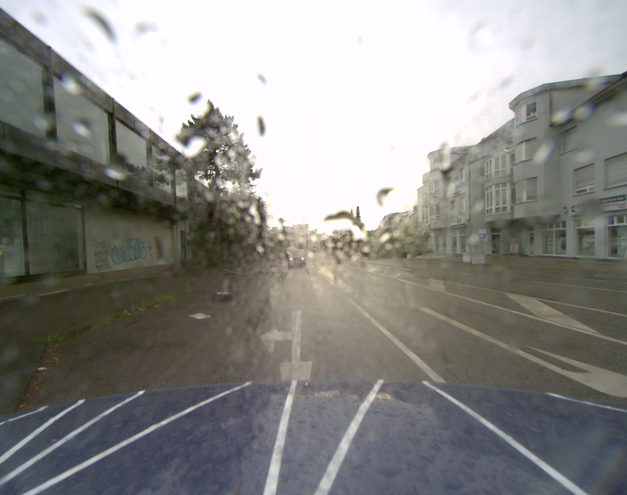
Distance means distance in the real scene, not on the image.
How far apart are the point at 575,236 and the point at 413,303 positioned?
58.3ft

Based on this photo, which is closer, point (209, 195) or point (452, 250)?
point (209, 195)

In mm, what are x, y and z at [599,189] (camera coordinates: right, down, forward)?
(16623, -3348, 16271)

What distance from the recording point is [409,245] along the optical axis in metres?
40.8

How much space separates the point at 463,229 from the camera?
26725mm

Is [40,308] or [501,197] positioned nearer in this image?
[40,308]

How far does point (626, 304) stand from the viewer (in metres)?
6.90

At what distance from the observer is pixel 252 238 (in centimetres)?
2678

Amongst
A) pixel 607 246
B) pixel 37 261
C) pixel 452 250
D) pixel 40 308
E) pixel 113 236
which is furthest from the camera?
pixel 452 250

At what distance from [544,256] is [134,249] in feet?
91.5

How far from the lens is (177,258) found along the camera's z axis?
16.7m

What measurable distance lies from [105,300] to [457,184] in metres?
31.0

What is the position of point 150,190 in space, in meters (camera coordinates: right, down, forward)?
(-7.77, -2.69, 11.63)

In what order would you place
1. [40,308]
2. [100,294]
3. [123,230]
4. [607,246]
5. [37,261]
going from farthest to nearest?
1. [607,246]
2. [123,230]
3. [37,261]
4. [100,294]
5. [40,308]

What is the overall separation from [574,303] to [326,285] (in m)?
7.61

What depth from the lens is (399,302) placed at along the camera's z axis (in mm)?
7836

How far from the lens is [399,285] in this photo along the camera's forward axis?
36.9 ft

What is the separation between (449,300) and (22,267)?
12.8m

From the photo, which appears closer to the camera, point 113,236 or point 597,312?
point 597,312

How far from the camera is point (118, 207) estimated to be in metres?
10.4

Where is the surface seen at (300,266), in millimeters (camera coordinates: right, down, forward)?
(-1323, 1909, 24765)

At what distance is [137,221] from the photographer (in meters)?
12.8

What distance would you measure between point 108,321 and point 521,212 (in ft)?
83.0
